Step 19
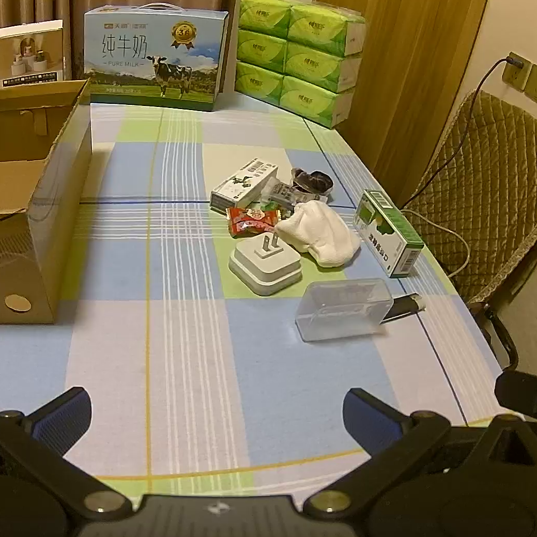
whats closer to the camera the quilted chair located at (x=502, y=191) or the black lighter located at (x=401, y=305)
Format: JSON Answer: {"estimate": "black lighter"}
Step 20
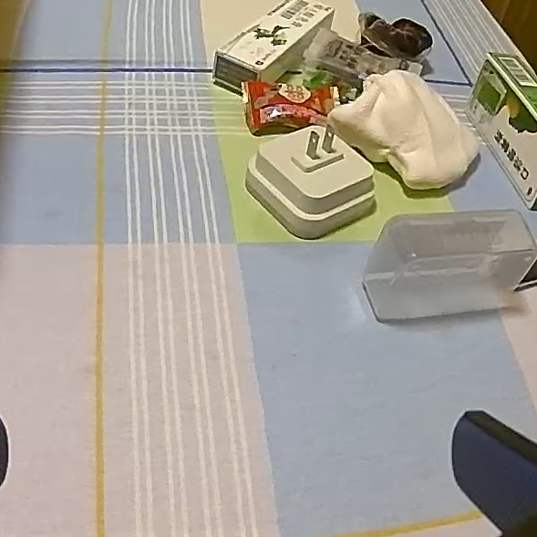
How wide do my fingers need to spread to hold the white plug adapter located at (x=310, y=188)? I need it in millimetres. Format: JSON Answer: {"estimate_mm": 71}
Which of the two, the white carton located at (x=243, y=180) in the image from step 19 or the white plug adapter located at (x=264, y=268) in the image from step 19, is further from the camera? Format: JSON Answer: {"estimate": "white carton"}
